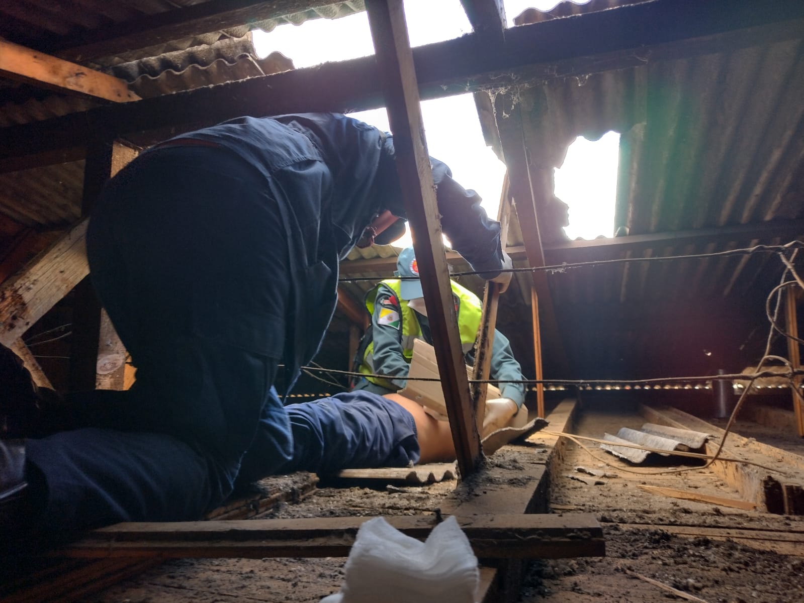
the dark blue trousers seen at (x=198, y=356) distance from viewpoint = 1.1 metres.
distance from camera to the vertical wooden post seen at (x=489, y=321) = 1.8 metres.
the blue work shirt z-depth = 1.5 metres.
